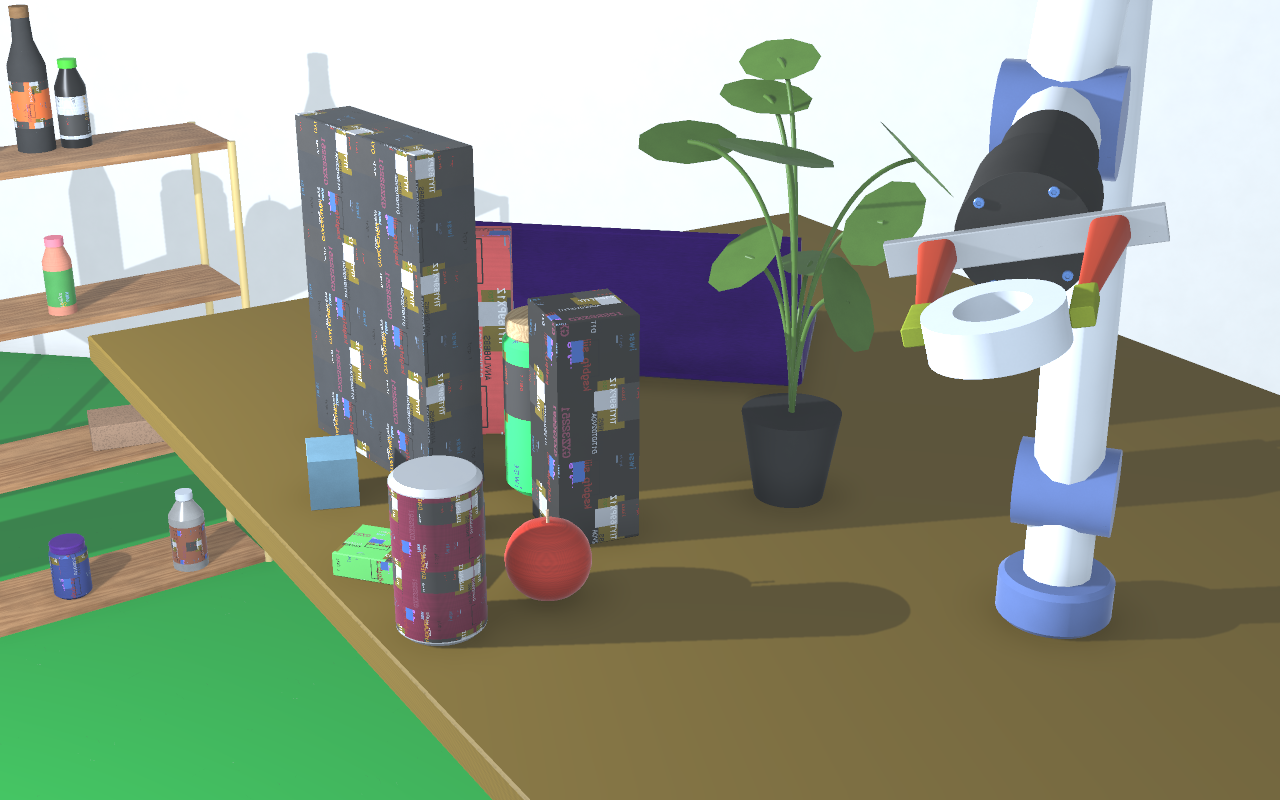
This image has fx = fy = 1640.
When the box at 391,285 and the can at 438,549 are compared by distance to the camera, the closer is the can.
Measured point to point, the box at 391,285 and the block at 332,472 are 0.16 m apart.
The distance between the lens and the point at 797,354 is 1.34 m.
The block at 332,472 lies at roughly 1.35 m from the camera.
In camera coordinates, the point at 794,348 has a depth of 1.34 m.
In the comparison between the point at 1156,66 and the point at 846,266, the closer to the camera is the point at 846,266.
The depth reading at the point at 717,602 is 1.22 m.
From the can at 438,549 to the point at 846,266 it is 0.39 m.
